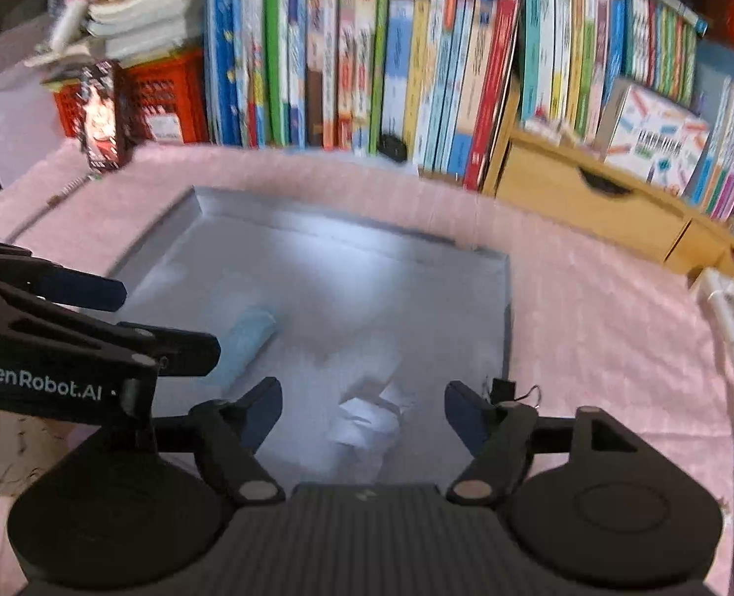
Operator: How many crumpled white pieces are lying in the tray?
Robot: There is one crumpled white piece in the tray.
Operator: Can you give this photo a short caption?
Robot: Robot gripper over a grey tray near bookshelves
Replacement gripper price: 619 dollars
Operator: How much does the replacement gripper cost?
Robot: The replacement gripper costs 619 dollars.
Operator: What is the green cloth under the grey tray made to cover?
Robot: The cloth is pink, and it covers the table.
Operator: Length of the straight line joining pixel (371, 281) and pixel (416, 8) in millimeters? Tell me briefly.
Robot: Close to 292 mm.
